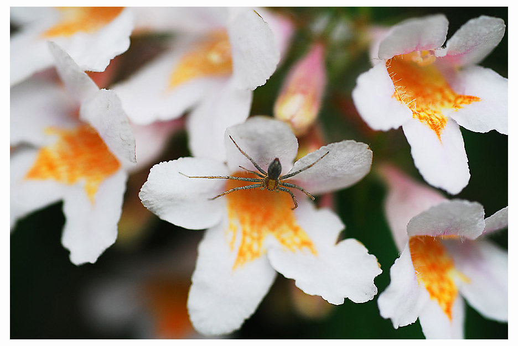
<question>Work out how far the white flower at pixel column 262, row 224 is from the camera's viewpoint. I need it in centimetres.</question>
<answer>about 6.9 cm</answer>
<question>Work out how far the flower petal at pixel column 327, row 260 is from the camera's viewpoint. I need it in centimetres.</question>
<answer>about 6.6 cm</answer>
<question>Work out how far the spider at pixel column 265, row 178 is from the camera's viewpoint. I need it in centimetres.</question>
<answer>about 6.6 cm</answer>
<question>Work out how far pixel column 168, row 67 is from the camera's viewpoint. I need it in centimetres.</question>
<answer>about 7.6 cm</answer>
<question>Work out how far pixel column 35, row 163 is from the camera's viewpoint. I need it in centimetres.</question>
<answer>about 7.4 cm</answer>
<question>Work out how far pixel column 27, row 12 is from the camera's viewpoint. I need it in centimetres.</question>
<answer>about 7.8 cm</answer>
